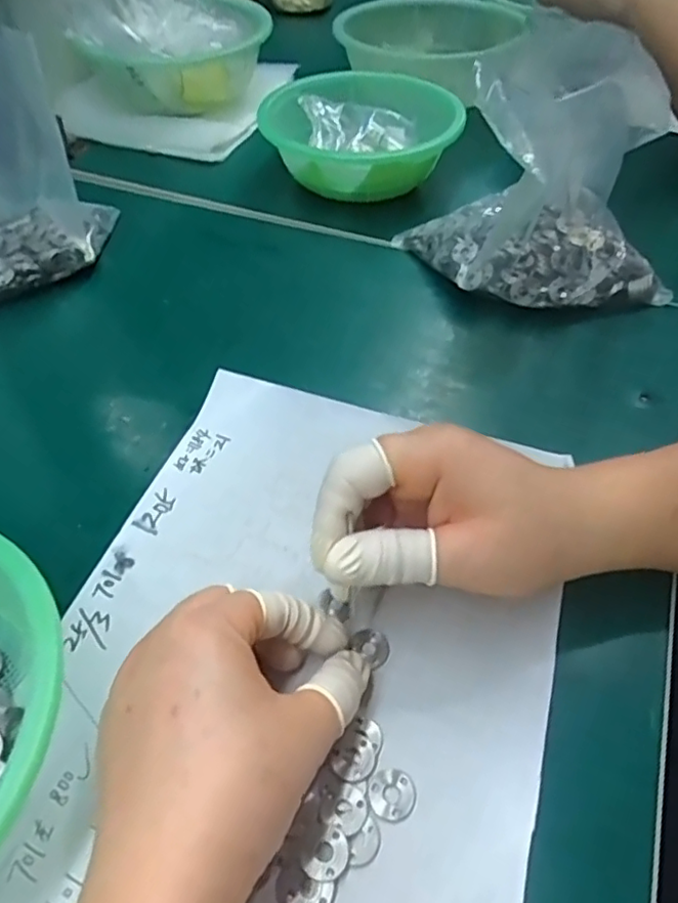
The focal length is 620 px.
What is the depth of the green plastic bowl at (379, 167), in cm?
51.4
